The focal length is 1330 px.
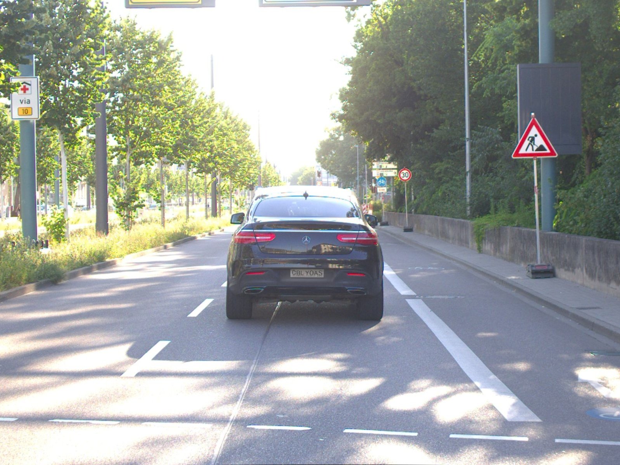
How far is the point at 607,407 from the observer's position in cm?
1047

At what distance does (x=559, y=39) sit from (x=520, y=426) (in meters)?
19.6

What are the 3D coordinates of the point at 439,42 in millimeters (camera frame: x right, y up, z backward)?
(4386, 6403, -44988)

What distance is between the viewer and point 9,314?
17994mm

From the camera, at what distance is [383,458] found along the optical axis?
820 centimetres

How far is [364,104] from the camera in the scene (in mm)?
75170

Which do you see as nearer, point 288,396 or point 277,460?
point 277,460

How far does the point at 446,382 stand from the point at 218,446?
3661 millimetres

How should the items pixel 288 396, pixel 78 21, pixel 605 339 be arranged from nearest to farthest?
pixel 288 396, pixel 605 339, pixel 78 21

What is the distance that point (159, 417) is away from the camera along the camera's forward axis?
9.69 m

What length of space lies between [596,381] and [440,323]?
17.4 ft

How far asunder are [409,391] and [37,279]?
12.0 metres

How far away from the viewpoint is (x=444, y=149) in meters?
57.1

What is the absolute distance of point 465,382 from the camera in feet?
38.7

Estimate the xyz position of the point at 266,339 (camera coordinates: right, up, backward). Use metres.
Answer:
(-0.50, -1.21, -15.19)

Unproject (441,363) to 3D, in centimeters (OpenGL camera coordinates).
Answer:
(130, -129, -1312)

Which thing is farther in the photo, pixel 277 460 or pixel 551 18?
pixel 551 18

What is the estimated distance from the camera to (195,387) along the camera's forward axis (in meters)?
11.2

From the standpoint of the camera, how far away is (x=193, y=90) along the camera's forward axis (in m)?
52.5

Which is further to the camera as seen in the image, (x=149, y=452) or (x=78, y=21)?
(x=78, y=21)

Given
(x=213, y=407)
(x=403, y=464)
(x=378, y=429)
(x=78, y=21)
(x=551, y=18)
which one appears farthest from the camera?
(x=78, y=21)

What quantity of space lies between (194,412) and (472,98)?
39960mm

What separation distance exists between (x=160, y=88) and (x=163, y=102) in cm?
49
